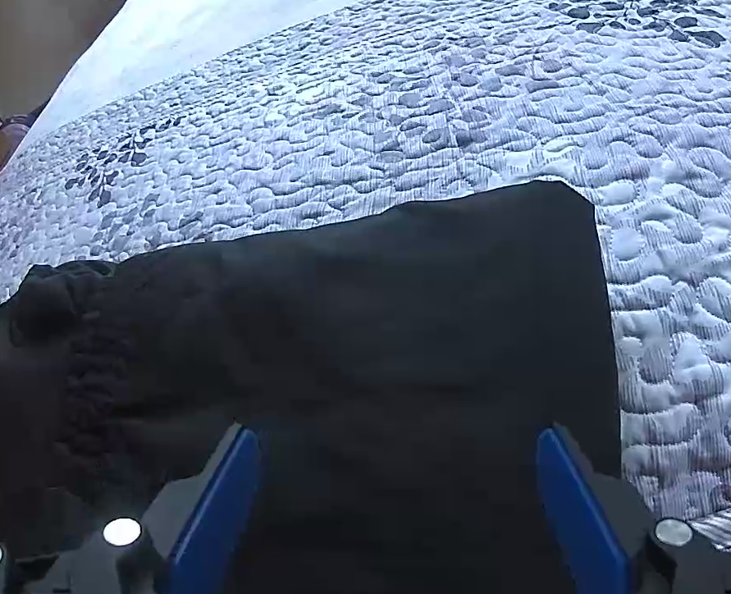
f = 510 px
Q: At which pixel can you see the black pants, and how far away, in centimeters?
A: x=331, y=427, 19.3cm
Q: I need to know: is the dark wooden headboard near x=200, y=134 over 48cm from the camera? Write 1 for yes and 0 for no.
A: No dark wooden headboard in view, so I can't say.
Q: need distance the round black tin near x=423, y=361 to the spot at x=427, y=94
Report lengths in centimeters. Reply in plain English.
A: There isn't a round black tin in this view.
